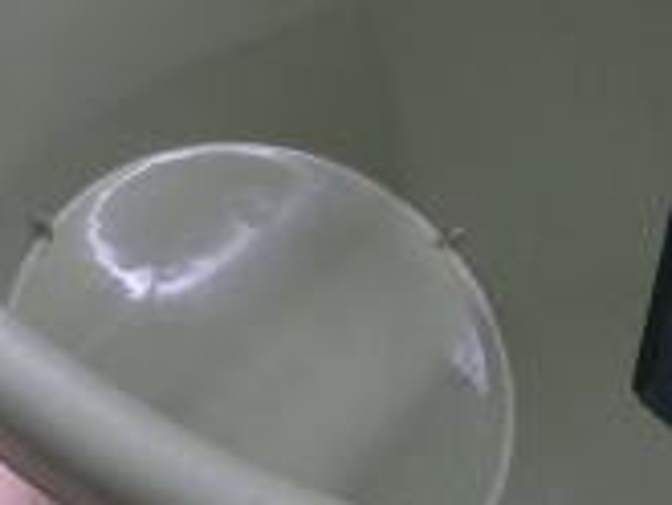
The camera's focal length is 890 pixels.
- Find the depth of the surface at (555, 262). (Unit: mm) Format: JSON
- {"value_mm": 219}
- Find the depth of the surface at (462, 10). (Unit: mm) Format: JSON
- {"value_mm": 218}
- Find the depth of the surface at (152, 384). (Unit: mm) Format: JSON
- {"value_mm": 200}
